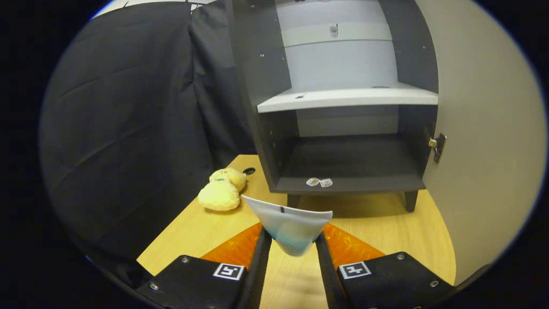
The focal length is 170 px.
Q: Is the yellow plush toy seen at (221, 190) more remote from the camera than the small latch seen at (437, 147)? (yes/no)
A: yes
Q: How far is the white shelf seen at (346, 98) from me, looking through this camera? Use a full sentence.
A: The estimated depth of the white shelf seen at (346, 98) from the camera is 23.9 centimeters.
Q: Guess how far the point at (225, 238) is from the lens. Use a full sentence.
A: In this image, the depth of the point at (225, 238) is roughly 37.2 centimeters.
Q: Does the camera see the point at (338, 130) at a greater distance than the point at (307, 172)? (yes/no)
A: yes
Q: Please compare the point at (422, 47) and the point at (388, 261) and say which is nearer to the camera. Use a full sentence.
A: Between the point at (422, 47) and the point at (388, 261), the lens is nearest to the point at (388, 261).
Q: i need the depth for the point at (336, 23)
Use a full sentence.
A: From the viewpoint of this photo, the point at (336, 23) is 35.8 centimeters away.
Q: Could you work out the distance between the white shelf seen at (346, 98) and the yellow plush toy seen at (221, 190)? Use a full sentence.
A: The distance from the white shelf seen at (346, 98) to the yellow plush toy seen at (221, 190) is 38.3 centimeters.
